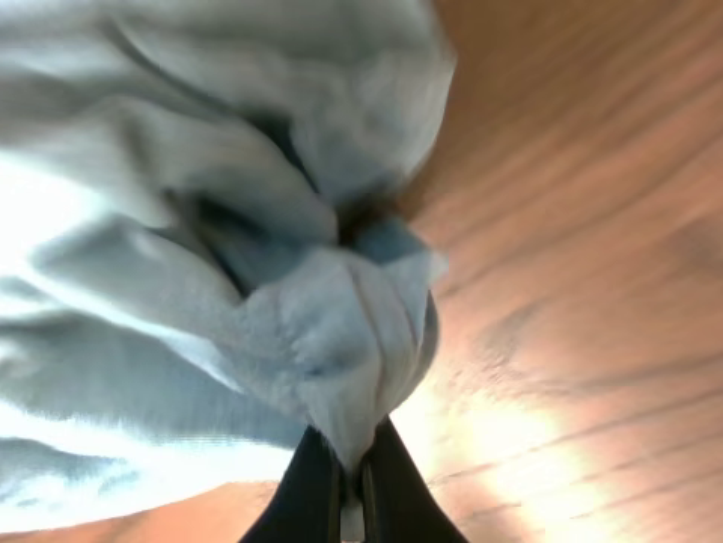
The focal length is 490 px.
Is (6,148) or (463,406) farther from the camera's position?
(463,406)

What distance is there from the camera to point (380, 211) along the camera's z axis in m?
0.153

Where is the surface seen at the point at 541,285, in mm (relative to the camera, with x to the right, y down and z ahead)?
(59, 5, 161)

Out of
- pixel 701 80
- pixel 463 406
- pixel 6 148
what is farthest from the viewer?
pixel 463 406

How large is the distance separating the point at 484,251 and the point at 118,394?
0.119 meters

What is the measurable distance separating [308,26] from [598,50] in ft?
0.271

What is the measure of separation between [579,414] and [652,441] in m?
0.030

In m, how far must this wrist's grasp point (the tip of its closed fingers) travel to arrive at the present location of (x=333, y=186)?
0.071

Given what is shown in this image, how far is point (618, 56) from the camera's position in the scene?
0.140 meters

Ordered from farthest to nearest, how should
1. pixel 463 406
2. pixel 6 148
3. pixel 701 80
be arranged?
pixel 463 406
pixel 701 80
pixel 6 148

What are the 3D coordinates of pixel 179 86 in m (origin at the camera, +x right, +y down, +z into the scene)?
(-0.049, -0.050, 0.129)

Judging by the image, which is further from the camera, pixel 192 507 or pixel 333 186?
pixel 192 507

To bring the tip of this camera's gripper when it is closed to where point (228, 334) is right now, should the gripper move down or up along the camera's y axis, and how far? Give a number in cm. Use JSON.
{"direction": "up", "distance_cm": 1.9}

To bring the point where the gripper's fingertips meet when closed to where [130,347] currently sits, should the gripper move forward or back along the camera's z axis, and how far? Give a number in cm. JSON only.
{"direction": "forward", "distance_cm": 4.1}

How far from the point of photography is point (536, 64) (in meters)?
0.141

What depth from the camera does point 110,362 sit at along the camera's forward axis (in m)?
0.138

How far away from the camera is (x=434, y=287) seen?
16.2cm

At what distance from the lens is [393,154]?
0.447 ft

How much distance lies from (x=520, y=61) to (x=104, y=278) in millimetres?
130

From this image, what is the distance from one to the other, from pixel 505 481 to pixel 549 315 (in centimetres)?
6.8

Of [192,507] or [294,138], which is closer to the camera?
[294,138]

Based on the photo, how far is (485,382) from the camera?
17.2cm

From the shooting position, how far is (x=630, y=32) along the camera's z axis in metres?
0.138

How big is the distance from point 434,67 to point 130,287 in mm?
100

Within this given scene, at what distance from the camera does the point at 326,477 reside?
0.067 meters

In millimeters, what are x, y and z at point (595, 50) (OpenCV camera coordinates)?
(67, -63, 140)

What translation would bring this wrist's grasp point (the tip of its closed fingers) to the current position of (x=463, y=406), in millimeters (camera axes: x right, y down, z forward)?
(39, 13, 80)
